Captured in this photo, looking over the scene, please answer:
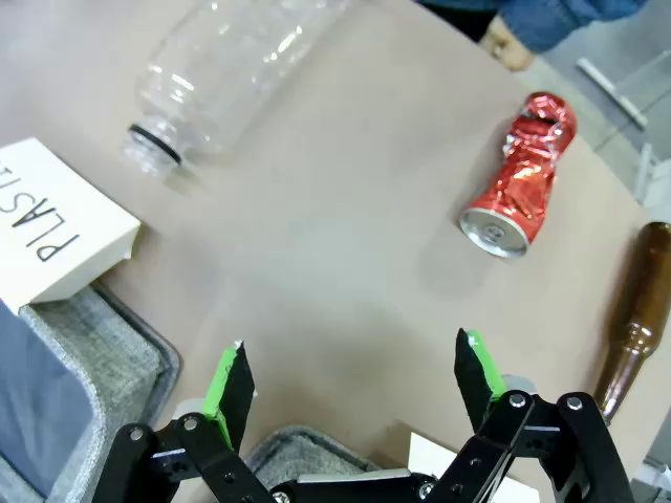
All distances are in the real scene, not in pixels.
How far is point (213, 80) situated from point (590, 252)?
1.097ft

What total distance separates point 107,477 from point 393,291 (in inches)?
8.18

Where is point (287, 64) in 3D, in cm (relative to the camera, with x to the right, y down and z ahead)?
(-3.7, -14.7, 26.3)

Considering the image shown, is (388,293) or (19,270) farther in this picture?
(388,293)

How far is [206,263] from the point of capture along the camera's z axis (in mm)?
243

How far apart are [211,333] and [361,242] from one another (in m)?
0.116

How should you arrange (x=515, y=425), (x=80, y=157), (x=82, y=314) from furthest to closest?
1. (x=80, y=157)
2. (x=82, y=314)
3. (x=515, y=425)

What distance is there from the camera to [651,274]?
0.253 meters

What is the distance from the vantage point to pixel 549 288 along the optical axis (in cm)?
27.0

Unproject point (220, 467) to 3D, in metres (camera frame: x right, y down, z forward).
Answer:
(-0.028, 0.050, 0.079)

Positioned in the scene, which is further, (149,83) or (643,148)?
(643,148)

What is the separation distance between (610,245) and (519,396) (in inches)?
10.82

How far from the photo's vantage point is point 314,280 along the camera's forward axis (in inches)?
9.83

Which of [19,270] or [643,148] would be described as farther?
[643,148]

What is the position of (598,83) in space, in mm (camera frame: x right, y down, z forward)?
(1233, -826, 1365)

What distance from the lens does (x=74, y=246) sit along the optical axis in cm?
16.9

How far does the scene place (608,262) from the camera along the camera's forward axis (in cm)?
28.1

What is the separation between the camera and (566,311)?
0.270 meters

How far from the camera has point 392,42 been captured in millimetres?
278

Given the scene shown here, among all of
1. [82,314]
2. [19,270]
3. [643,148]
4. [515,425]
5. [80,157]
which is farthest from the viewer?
[643,148]

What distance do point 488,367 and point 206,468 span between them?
0.090 metres

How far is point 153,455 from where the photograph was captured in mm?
89

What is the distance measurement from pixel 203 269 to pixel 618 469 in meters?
0.240
